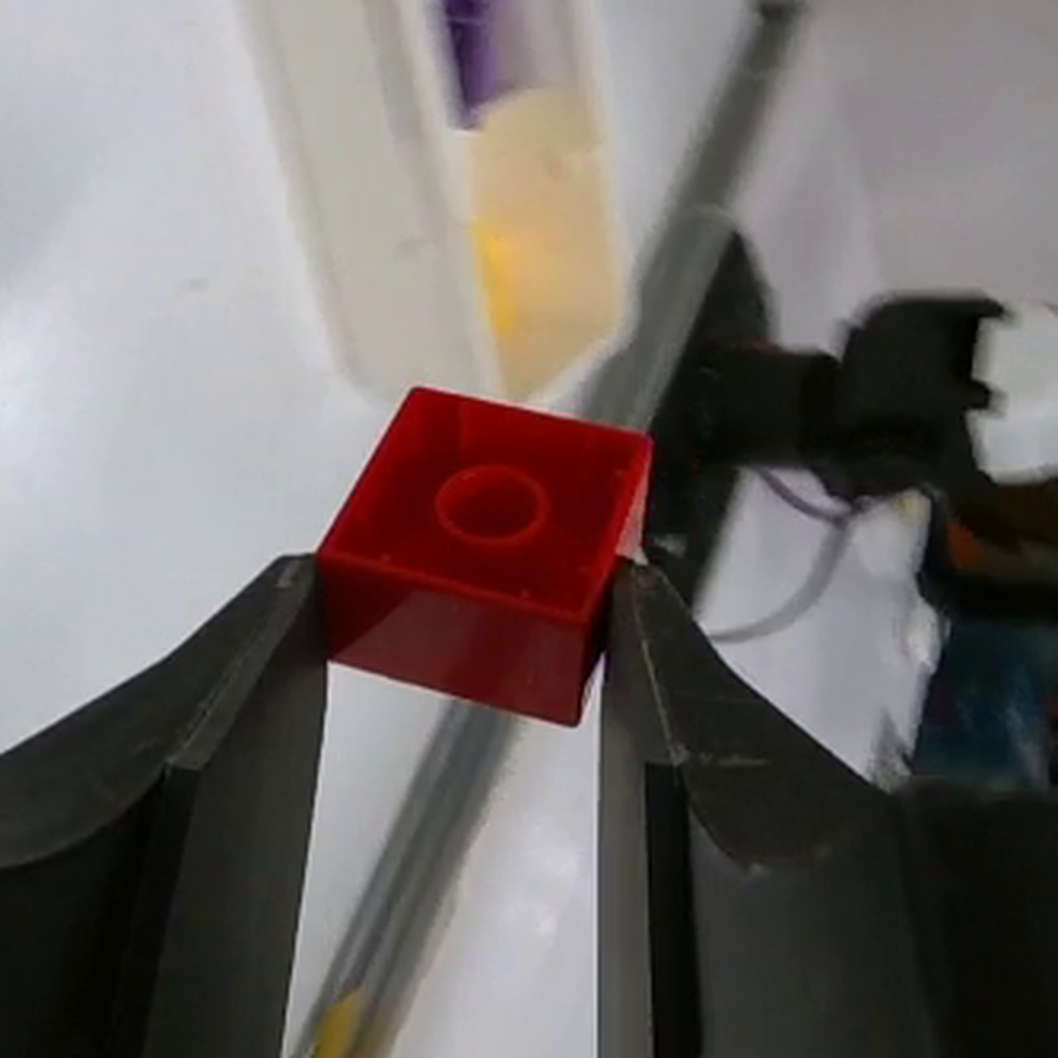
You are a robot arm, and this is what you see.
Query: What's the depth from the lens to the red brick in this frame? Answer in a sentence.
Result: The range from the camera to the red brick is 13.6cm.
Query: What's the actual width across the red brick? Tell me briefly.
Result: Edge to edge, the red brick spans 3.1cm.
